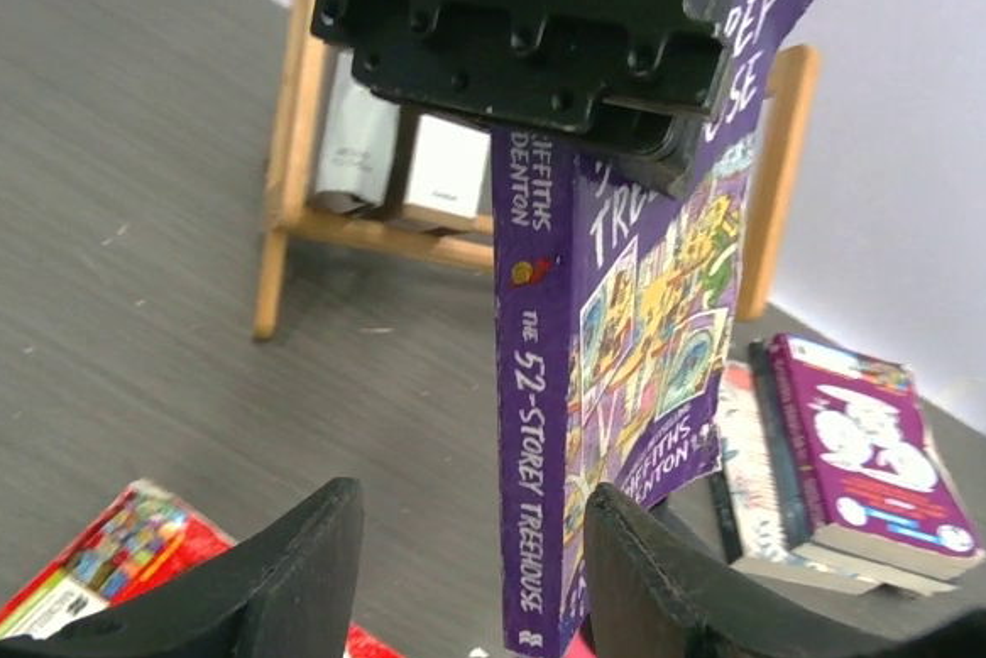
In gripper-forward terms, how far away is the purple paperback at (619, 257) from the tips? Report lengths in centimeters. 6.6 cm
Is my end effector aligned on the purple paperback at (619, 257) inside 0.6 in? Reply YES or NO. NO
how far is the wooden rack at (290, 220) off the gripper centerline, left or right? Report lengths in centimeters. left by 10.6 cm
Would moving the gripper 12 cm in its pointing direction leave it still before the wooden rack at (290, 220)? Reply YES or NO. YES
